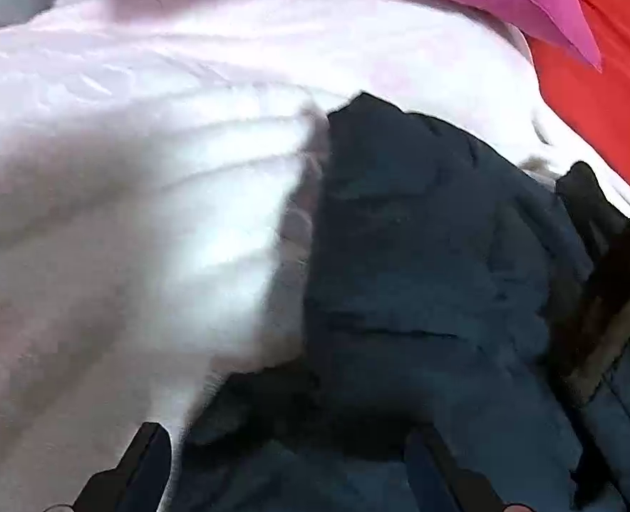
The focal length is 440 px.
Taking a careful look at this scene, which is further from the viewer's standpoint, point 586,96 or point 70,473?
point 586,96

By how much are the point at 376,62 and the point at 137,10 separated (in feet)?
0.561

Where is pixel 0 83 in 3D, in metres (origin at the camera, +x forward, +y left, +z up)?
(0.183, 0.170, 0.103)

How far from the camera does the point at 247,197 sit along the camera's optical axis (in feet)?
0.646

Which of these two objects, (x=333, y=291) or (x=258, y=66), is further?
(x=258, y=66)

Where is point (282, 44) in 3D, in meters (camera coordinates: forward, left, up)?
(0.276, 0.020, 0.146)

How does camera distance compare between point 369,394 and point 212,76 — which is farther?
point 212,76

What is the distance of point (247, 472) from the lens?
126 mm

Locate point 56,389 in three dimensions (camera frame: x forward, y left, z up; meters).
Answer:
(0.130, 0.091, -0.045)

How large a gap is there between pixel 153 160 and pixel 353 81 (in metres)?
0.160

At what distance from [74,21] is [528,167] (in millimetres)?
373

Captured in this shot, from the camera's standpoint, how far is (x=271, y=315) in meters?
0.176

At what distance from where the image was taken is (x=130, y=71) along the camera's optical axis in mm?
217

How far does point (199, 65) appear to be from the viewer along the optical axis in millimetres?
238

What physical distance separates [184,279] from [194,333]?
0.075 ft

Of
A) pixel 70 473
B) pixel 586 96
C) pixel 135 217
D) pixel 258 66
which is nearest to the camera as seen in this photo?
pixel 70 473

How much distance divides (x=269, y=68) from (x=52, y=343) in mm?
203

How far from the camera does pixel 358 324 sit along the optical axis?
5.95 inches

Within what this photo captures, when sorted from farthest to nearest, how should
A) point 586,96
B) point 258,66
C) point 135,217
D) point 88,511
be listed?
1. point 586,96
2. point 258,66
3. point 135,217
4. point 88,511

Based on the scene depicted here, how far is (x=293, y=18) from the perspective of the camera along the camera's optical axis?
0.926 feet

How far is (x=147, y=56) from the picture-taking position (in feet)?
0.754

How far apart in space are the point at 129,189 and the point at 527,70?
39.1cm

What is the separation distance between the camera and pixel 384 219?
173 millimetres
